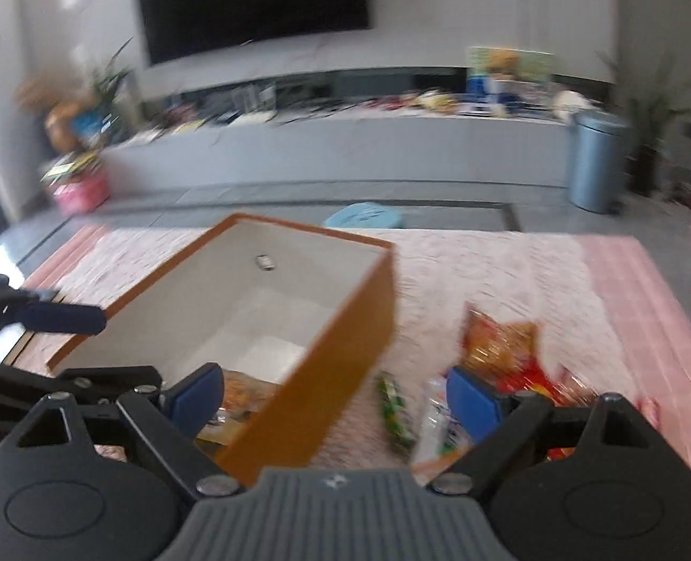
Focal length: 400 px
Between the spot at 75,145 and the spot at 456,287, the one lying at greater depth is the spot at 75,145.
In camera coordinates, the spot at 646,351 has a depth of 37.5 cm.
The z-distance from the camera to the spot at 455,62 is 164.2 cm.
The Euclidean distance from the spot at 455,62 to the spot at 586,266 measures 152.1 cm.
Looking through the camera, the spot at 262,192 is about 183.5 cm away.
